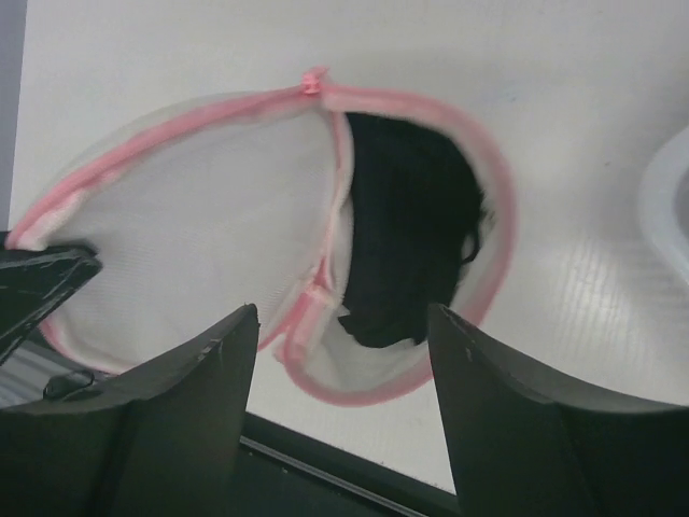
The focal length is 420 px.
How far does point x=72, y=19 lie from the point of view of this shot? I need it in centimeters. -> Estimated at 49.3cm.
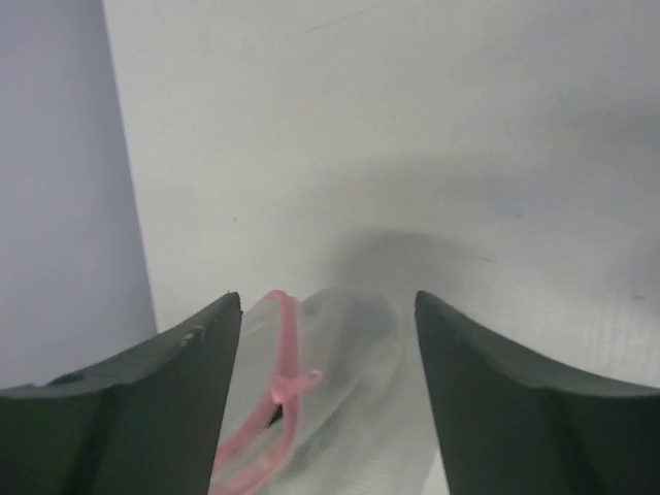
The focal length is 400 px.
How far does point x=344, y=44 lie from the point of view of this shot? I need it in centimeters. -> Estimated at 31.7cm.
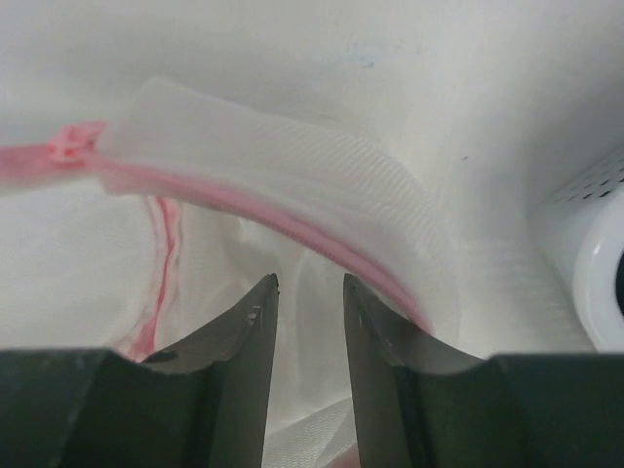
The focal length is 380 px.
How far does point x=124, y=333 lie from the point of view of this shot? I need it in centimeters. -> Estimated at 22.8cm.
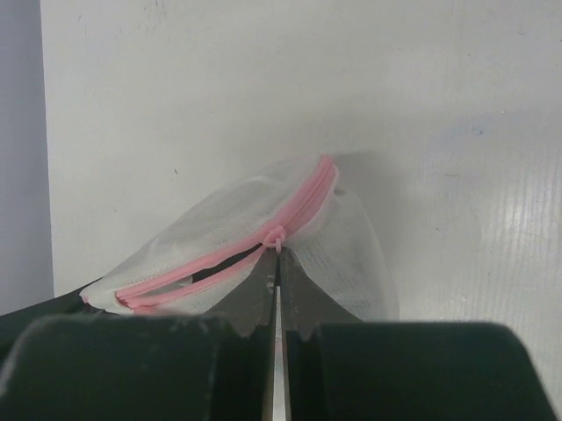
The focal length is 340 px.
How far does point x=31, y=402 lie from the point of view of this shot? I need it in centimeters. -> Estimated at 2.9cm.
